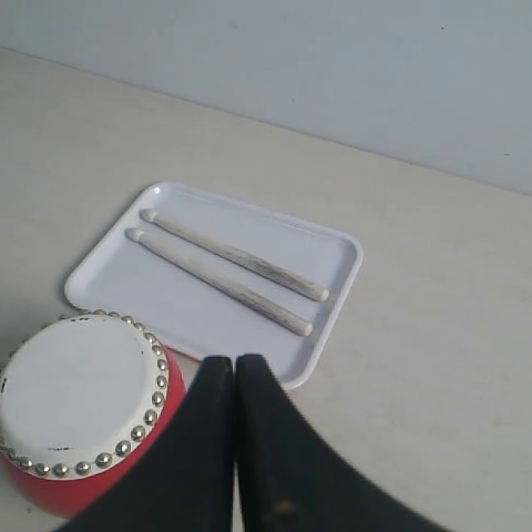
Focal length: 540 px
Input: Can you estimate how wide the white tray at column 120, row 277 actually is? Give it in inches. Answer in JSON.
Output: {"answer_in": 10.4}
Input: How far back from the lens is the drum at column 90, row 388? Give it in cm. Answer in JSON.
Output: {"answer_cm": 37.3}
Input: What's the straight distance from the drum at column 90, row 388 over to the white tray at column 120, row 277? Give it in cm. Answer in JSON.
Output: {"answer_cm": 21.0}
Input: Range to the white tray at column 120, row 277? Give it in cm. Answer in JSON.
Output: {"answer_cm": 57.3}
